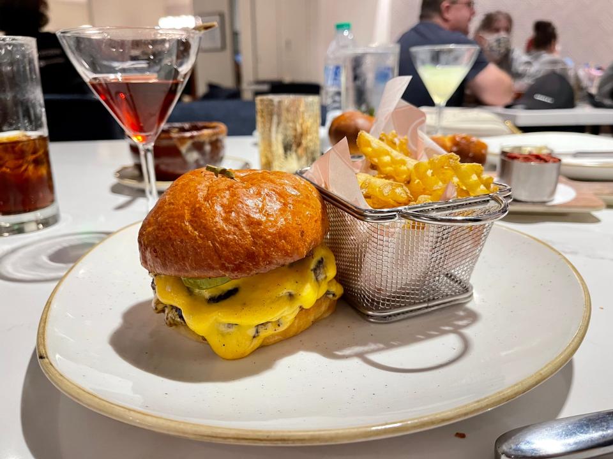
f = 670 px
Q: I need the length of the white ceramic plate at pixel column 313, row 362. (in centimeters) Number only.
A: 26
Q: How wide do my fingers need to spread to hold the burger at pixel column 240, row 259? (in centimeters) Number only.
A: 11
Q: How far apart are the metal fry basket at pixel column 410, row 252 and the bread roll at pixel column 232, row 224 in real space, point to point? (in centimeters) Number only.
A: 11
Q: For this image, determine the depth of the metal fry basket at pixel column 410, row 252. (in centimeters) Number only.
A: 38
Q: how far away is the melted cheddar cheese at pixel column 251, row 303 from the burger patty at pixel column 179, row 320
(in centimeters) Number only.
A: 4
